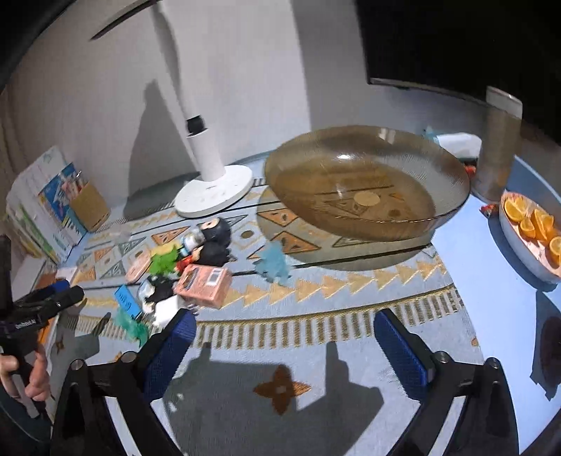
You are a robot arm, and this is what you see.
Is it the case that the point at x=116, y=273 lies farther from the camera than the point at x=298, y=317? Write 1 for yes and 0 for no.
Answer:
1
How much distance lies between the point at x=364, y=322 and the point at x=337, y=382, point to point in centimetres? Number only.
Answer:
5.9
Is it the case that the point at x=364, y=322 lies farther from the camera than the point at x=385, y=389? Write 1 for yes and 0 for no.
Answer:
1
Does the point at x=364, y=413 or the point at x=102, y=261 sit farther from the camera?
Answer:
point at x=102, y=261
